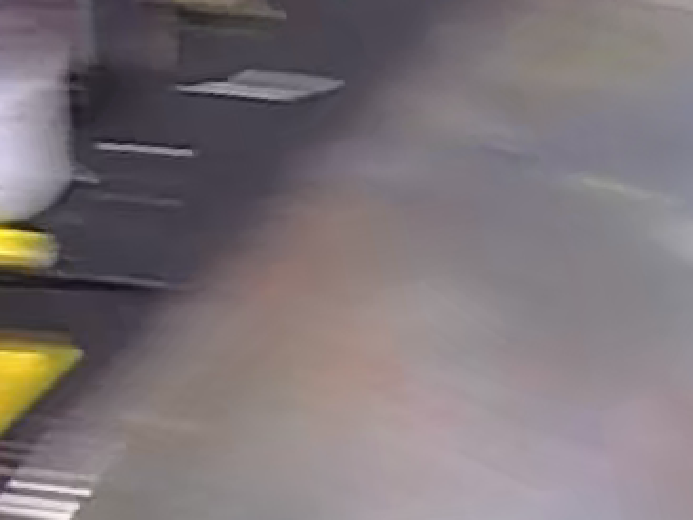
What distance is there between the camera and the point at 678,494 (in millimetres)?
854

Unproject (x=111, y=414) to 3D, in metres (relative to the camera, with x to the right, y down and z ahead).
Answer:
(-0.144, 0.094, 0.856)

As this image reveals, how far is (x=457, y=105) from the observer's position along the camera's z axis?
1069mm

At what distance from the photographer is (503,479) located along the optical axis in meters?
0.853

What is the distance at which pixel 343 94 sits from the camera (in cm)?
106.5

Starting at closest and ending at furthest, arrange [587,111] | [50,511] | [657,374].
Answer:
[50,511] → [657,374] → [587,111]

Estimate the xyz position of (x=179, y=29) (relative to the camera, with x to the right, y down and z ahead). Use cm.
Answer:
(-12.4, -17.1, 106.7)

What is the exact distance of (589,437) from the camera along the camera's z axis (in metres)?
0.874

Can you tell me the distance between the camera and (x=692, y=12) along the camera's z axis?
1.145 metres

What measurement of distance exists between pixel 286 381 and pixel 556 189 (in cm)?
25.5

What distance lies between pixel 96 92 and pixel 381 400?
313 mm

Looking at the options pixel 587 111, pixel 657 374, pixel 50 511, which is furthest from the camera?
pixel 587 111

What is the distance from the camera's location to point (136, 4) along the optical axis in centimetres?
104.0

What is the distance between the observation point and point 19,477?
2.661ft

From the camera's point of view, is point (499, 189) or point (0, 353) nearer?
point (0, 353)

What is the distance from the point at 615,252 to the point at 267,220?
0.771ft

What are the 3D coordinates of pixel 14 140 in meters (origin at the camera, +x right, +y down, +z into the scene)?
(-0.215, -0.078, 0.912)

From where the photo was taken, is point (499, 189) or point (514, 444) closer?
point (514, 444)

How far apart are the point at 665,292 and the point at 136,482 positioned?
1.233ft

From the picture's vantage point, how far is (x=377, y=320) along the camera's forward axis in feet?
2.989

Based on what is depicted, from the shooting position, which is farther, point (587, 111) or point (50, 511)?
point (587, 111)

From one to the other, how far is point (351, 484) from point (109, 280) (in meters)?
0.209

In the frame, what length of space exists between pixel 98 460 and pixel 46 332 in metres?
0.098
